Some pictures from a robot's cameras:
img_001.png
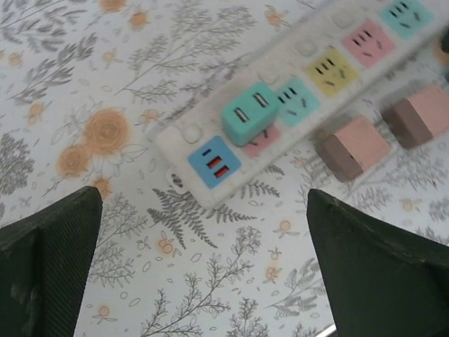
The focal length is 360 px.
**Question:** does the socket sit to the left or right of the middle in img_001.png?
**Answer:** Right.

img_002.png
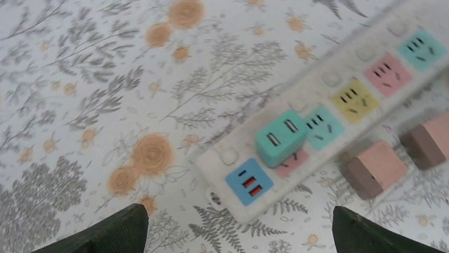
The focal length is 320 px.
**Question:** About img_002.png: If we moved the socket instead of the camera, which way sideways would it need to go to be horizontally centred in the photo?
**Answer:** Left.

